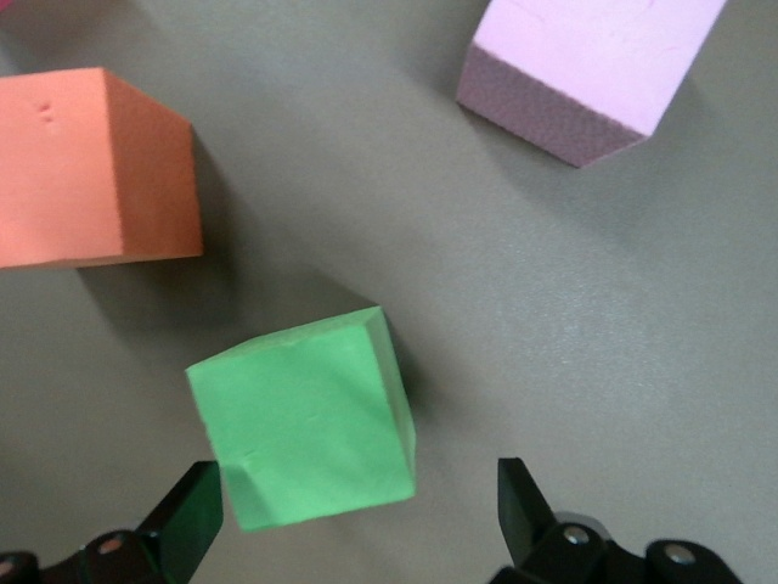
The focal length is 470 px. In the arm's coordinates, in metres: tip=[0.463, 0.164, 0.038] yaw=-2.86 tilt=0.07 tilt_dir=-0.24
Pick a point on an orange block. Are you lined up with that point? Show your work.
Orange block: at (99, 189)
Where the gripper would land: (360, 465)
Offset right in the image ≈ -0.080 m
Offset up in the image ≈ 0.095 m
Image right, in the arm's axes = (cos(yaw), sin(yaw)) = (cos(-2.86), sin(-2.86)) = (-0.961, -0.278)
Image up, in the arm's axes = (-sin(yaw), cos(yaw)) = (0.278, -0.961)
Move = offset right × image right + offset up × image up = -0.080 × (-0.961, -0.278) + 0.095 × (0.278, -0.961) = (0.103, -0.069) m
New position = tip + move = (0.463, 0.164) + (0.103, -0.069) = (0.566, 0.095) m
Distance to move = √(0.103² + (-0.069)²) = 0.124 m
Lined up (within 0.02 m)? 0.124 ≥ 0.02, so no
